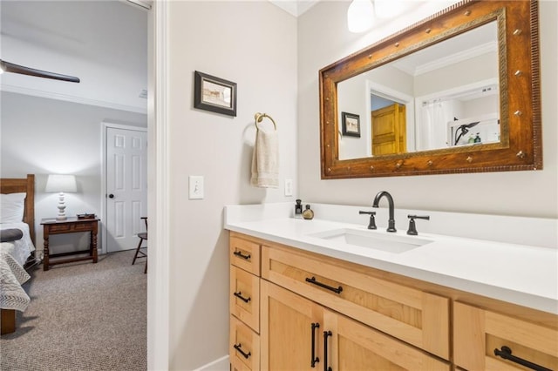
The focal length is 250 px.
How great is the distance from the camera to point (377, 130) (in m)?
1.44

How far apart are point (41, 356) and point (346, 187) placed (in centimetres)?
226

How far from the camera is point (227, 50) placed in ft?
5.05

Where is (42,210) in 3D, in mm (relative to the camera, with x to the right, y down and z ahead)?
(-3461, 363, 3705)

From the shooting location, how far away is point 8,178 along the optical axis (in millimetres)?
3479

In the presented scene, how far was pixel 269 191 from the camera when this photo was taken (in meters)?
1.73

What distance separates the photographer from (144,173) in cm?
458

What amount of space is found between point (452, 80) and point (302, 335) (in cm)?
130

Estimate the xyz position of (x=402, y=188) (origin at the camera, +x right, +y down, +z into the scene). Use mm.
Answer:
(648, 16, 1330)

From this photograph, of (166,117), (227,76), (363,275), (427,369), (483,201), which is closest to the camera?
(427,369)

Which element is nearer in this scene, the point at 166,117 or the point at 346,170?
the point at 166,117

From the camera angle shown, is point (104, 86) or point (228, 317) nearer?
point (228, 317)

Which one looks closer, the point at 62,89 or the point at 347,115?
the point at 347,115

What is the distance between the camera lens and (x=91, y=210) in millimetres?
4059

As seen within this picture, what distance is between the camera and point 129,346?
175cm

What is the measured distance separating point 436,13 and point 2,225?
15.6 ft

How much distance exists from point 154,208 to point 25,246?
306cm

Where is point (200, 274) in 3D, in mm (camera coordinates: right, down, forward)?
(-438, 496, 1407)

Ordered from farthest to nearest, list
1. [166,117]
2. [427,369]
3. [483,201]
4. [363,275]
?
[166,117] → [483,201] → [363,275] → [427,369]

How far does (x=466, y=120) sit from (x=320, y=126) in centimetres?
82

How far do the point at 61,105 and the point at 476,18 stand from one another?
5036 mm

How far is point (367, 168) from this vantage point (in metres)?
1.46

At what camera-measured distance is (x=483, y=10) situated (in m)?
1.04
